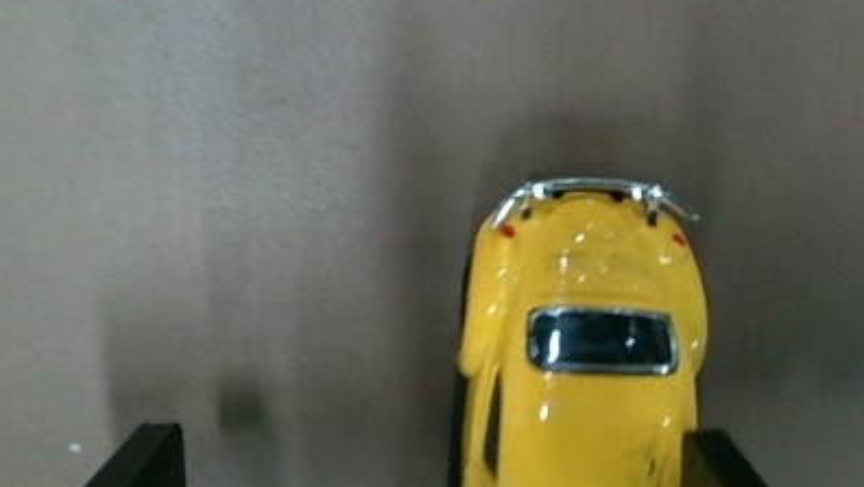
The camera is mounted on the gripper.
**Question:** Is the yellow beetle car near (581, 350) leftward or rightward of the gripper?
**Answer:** Right

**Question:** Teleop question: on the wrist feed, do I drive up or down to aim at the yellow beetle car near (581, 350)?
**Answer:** Up

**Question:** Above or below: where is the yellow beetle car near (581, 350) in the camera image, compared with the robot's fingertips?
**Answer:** Above

